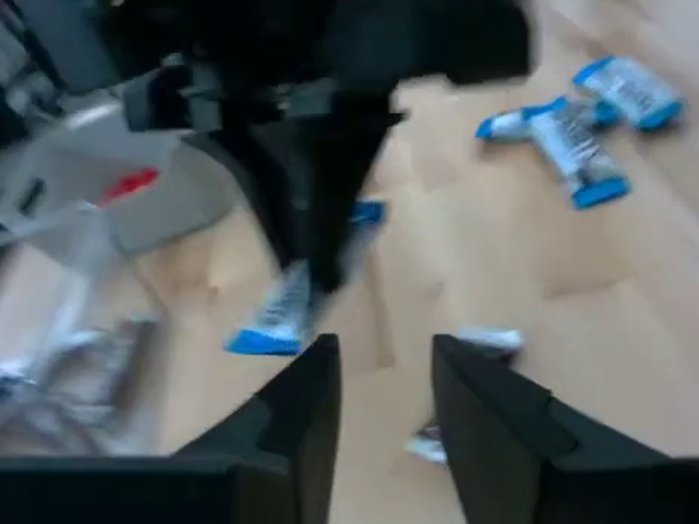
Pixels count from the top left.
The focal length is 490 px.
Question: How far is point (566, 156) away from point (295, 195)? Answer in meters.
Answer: The distance is about 0.206m.

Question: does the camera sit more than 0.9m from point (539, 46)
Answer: No.

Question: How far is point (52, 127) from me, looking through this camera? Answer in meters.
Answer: Point (52, 127) sits about 3.642m away.

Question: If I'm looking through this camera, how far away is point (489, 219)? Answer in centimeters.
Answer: Approximately 31.6cm.

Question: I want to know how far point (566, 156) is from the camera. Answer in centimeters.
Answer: Somewhere near 31.4cm.

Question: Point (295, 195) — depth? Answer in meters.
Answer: 0.190m, roughly.

